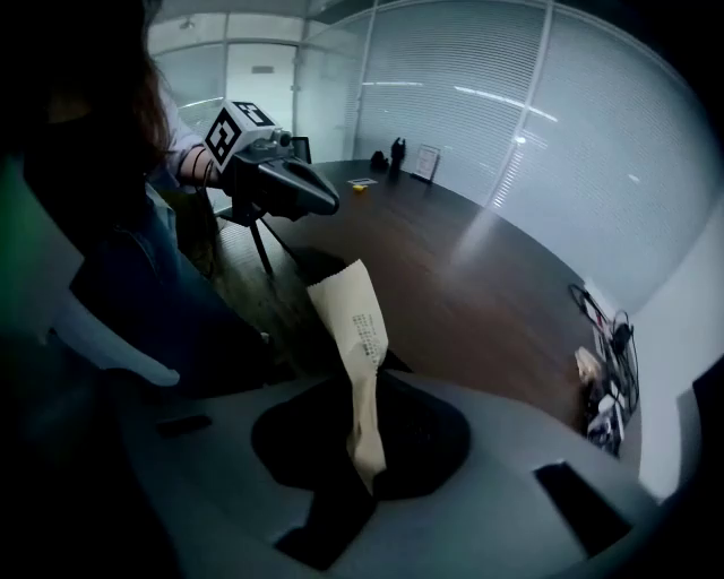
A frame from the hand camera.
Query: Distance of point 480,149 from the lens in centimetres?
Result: Estimated at 76 cm.
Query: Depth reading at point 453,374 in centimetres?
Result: It's 25 cm away.
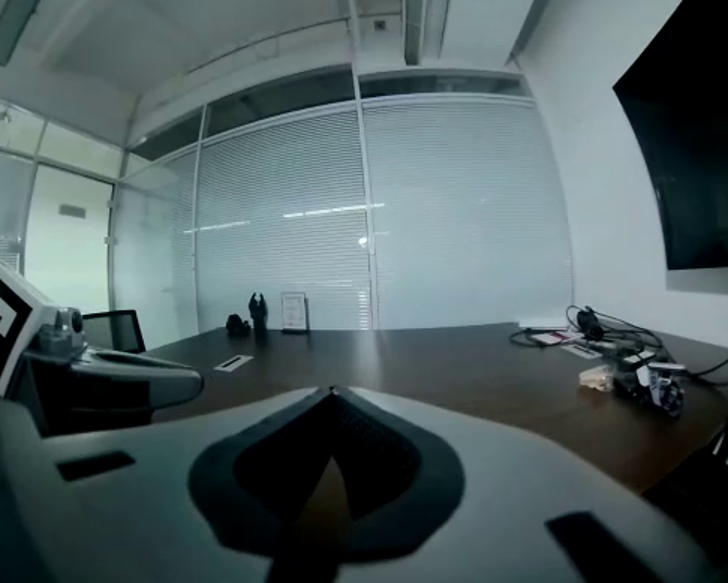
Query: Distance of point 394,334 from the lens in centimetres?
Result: Estimated at 120 cm.
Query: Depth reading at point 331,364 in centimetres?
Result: It's 82 cm away.
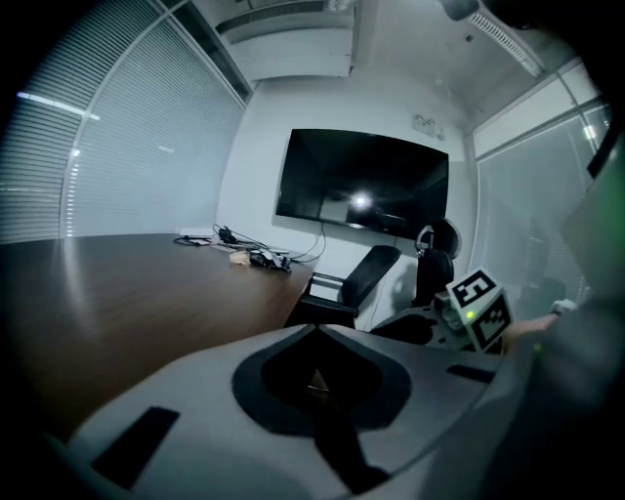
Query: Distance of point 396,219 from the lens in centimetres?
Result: Estimated at 94 cm.
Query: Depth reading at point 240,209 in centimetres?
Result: It's 129 cm away.
